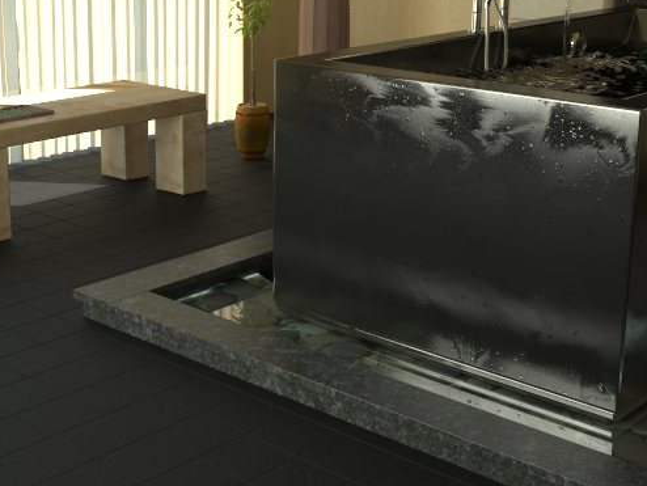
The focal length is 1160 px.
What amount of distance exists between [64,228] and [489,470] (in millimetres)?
2185

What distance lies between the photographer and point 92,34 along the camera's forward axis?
206 inches

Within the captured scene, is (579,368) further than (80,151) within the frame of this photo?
No

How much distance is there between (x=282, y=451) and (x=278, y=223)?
2.82ft

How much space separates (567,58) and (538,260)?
4.77ft

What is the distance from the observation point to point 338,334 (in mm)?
3228

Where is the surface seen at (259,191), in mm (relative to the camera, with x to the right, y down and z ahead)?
(-260, -209, 4726)

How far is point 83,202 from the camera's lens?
4.53 meters

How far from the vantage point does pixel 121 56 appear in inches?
212

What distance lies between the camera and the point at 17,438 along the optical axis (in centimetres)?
262

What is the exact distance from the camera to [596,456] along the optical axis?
244 cm

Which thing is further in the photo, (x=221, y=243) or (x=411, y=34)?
(x=411, y=34)

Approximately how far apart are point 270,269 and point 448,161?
1.05m

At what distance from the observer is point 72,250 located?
155 inches

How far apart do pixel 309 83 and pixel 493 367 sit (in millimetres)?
880

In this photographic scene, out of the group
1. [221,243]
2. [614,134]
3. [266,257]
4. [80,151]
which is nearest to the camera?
[614,134]

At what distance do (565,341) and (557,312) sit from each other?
69 mm

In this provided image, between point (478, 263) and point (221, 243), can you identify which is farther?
point (221, 243)

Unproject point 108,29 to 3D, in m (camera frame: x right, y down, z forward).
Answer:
(-1.00, -1.00, 5.33)

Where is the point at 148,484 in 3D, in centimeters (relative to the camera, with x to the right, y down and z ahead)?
(-37, 50, 244)

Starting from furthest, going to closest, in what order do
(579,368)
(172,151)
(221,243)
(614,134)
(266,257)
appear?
(172,151)
(221,243)
(266,257)
(579,368)
(614,134)

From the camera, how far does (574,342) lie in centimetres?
274

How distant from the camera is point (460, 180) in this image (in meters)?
2.85
